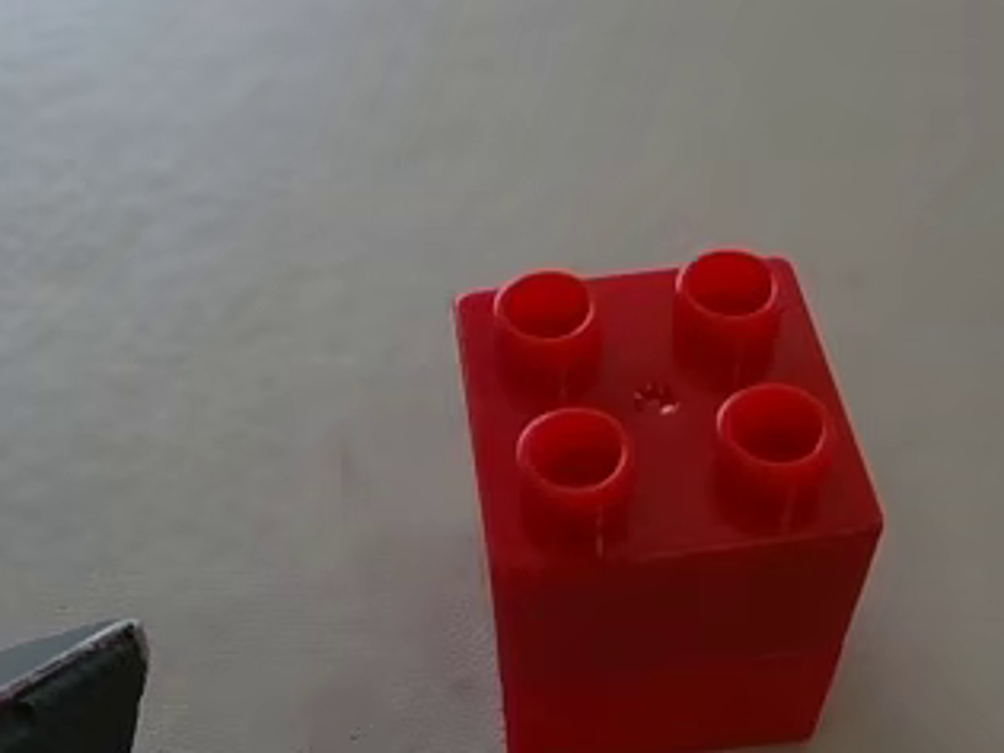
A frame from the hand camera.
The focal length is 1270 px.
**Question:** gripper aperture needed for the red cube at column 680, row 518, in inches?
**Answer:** Something like 1.3 inches.

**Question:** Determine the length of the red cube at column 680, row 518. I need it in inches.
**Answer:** Around 1.8 inches long.

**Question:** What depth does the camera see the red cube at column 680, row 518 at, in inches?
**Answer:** That's 4.1 inches.

